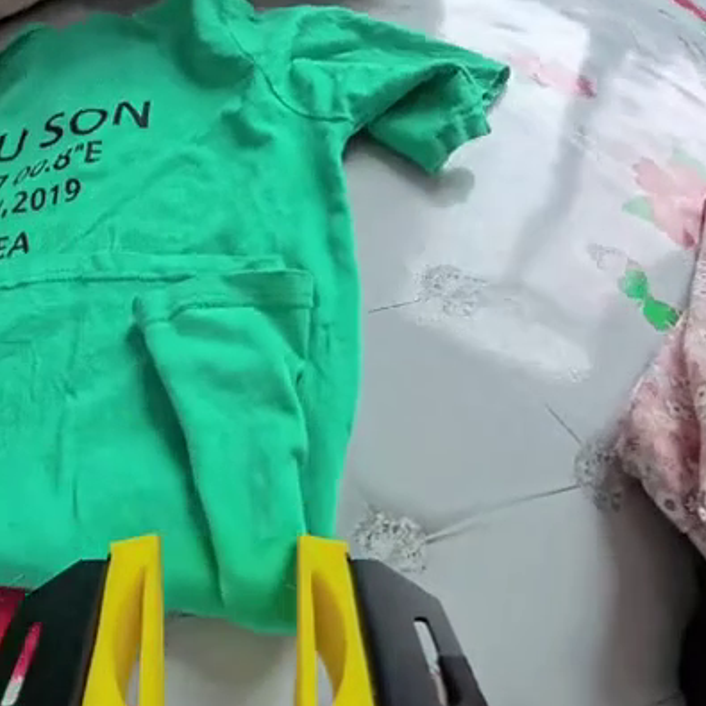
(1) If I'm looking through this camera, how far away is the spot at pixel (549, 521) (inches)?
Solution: Around 9.5 inches
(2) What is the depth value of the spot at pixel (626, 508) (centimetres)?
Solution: Around 25.3 centimetres
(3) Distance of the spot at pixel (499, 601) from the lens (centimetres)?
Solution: Around 21.8 centimetres
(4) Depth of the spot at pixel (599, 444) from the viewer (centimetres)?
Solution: Around 26.8 centimetres
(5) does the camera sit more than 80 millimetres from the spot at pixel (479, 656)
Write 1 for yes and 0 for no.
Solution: 1
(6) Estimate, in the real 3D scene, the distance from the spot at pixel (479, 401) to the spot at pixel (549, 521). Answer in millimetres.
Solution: Around 69 millimetres
